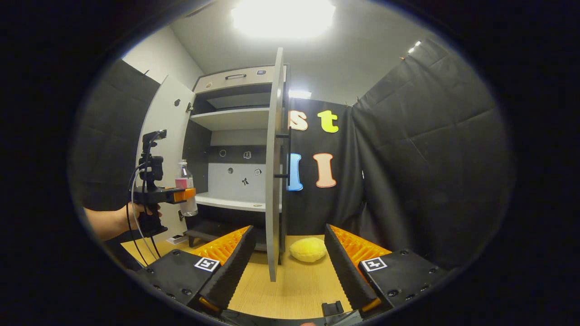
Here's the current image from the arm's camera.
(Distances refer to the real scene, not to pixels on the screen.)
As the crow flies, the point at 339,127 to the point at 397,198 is 827 millimetres.
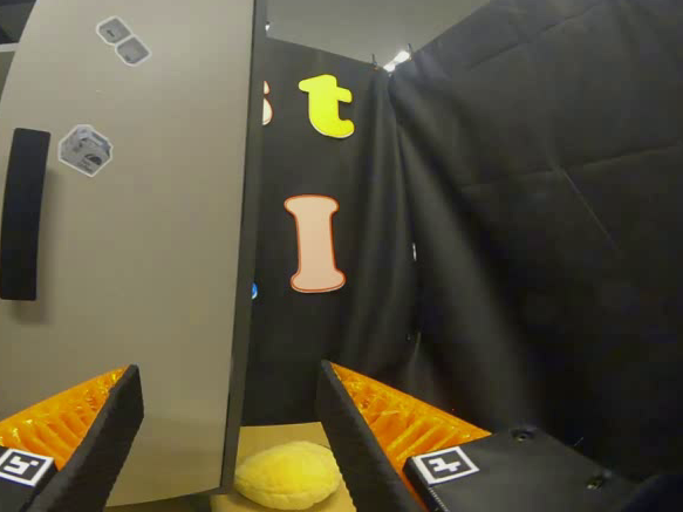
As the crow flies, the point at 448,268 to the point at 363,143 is 518 millimetres.
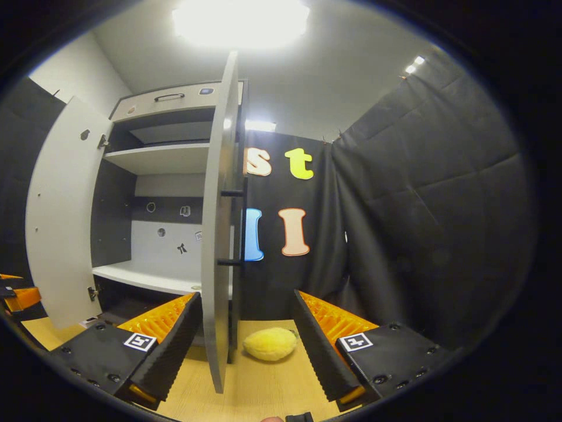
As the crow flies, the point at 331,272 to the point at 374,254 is 300 millimetres.
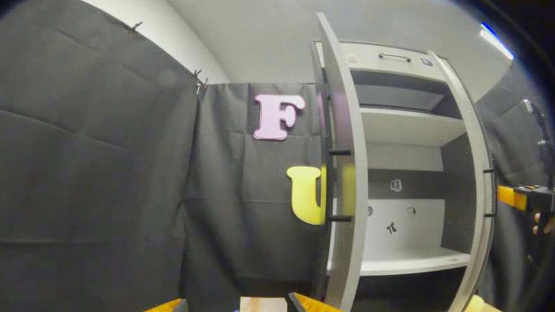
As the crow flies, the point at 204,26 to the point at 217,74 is 801 millimetres.
